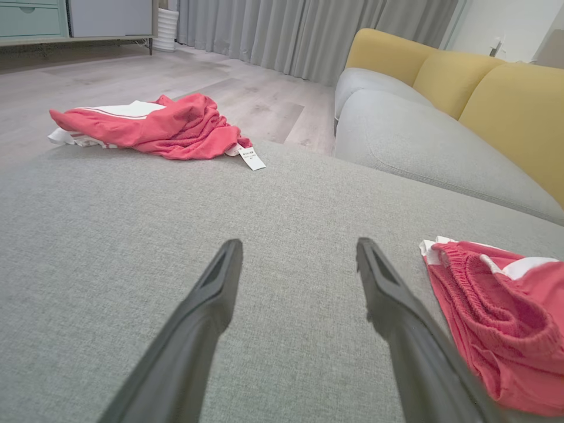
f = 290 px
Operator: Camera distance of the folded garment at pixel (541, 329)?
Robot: 17.2cm.
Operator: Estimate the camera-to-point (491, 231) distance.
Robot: Depth: 35.6cm.
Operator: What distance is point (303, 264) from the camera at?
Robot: Somewhere near 24.6cm.
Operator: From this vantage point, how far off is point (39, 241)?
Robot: About 22.4cm from the camera.
